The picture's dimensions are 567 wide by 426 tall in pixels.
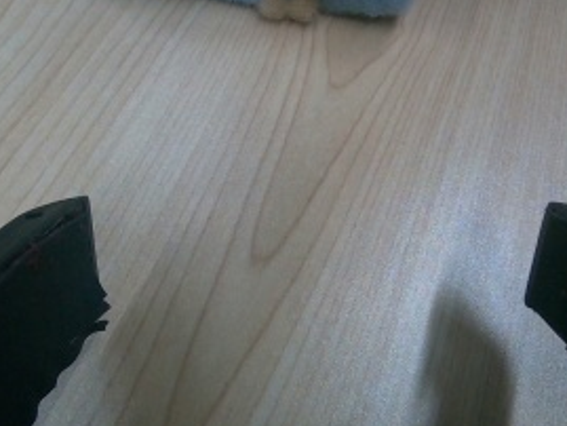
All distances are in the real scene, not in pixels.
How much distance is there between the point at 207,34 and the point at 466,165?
8.8cm

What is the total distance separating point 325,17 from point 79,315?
0.389ft

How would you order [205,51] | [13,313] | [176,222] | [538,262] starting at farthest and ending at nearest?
[205,51]
[176,222]
[538,262]
[13,313]

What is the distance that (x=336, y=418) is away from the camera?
0.316ft

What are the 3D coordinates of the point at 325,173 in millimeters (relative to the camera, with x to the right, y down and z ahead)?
(11, -10, 122)

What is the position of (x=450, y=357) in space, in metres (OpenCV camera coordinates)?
(0.037, 0.032, 0.103)

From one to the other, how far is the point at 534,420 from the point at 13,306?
101mm

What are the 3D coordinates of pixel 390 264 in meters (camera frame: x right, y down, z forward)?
(0.026, 0.012, 0.112)

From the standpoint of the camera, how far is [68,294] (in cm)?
7.4

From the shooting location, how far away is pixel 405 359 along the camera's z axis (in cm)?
10.2

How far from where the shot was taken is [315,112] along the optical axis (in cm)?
13.1

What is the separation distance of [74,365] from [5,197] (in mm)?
49

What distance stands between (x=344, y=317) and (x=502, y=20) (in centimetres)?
11.5

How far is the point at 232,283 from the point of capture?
10.8 cm

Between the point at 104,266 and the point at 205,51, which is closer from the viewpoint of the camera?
the point at 104,266

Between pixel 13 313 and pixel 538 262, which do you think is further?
pixel 538 262

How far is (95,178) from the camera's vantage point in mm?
119

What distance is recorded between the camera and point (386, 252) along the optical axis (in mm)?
113

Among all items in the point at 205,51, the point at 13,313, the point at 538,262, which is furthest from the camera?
the point at 205,51

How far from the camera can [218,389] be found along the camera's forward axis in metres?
0.098

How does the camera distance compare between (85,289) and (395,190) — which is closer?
(85,289)

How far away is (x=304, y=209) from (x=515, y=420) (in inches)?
2.56

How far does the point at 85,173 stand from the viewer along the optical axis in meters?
0.119
